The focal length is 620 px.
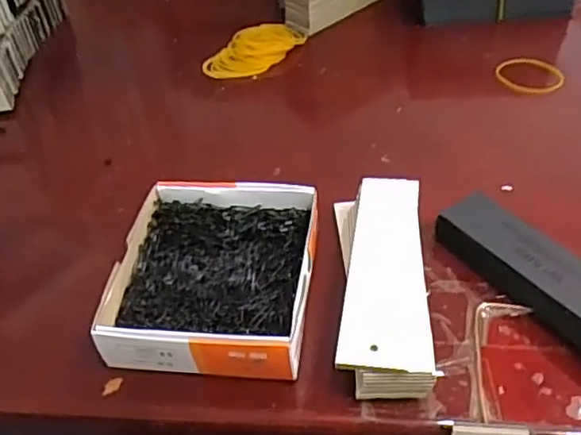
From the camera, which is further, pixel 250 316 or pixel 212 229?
pixel 212 229

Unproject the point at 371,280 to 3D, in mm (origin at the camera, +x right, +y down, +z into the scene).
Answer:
(41, 32, 307)

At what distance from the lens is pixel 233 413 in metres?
0.295

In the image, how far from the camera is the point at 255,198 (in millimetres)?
364

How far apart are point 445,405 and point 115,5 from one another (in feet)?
2.267

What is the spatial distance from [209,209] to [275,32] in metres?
0.245

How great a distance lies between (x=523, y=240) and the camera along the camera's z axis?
32.8cm

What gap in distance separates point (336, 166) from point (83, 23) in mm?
509

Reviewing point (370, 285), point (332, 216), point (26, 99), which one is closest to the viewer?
point (370, 285)

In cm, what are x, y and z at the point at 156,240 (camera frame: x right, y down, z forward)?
(-7.6, 1.3, 35.1)

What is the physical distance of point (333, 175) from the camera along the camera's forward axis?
402mm

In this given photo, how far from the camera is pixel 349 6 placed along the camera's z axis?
1.857 ft

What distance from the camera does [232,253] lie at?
0.344 metres

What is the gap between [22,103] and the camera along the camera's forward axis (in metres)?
0.516

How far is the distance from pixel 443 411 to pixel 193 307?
0.134m

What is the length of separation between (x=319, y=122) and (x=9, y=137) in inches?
9.50

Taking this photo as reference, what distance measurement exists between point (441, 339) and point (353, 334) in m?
0.055

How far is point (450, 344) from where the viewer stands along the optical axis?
30.7 cm

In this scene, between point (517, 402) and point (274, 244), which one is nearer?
point (517, 402)

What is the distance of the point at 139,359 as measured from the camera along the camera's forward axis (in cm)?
29.9

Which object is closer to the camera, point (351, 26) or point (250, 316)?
point (250, 316)

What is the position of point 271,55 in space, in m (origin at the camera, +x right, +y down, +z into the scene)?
(-0.017, -0.138, 0.524)

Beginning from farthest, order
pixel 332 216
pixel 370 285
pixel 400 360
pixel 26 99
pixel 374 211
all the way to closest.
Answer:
pixel 26 99, pixel 332 216, pixel 374 211, pixel 370 285, pixel 400 360
